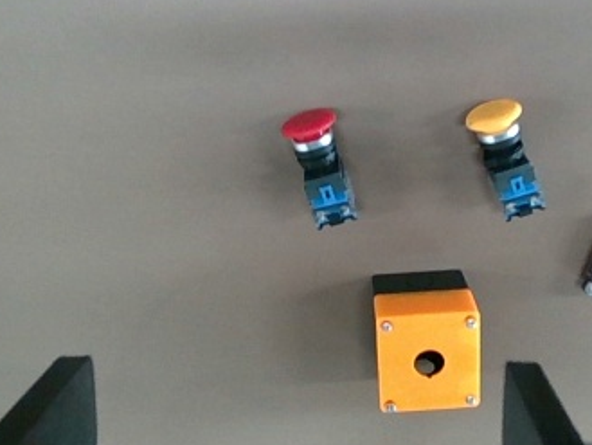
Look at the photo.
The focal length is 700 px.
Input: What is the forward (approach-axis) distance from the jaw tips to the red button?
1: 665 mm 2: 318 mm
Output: 2
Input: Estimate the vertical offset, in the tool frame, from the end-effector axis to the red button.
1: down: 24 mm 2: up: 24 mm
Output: 2
